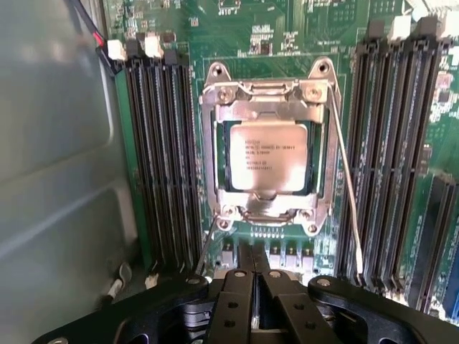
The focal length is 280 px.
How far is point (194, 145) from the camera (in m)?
0.171
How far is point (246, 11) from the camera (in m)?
0.144
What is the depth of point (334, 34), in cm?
14.0
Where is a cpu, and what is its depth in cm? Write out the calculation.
Position in the image: (267, 155)
Opposite edges: (229, 158), (307, 158)
Size in the image = 307 - 229 = 78 px
True size ≈ 4.3 cm
Distance = focal length × true size / size in the image = 280 × 4.3 / 78 = 15.4 cm
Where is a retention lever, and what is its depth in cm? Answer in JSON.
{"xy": [351, 196], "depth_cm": 15.9}
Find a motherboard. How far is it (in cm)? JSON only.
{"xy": [287, 35], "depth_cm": 14.4}
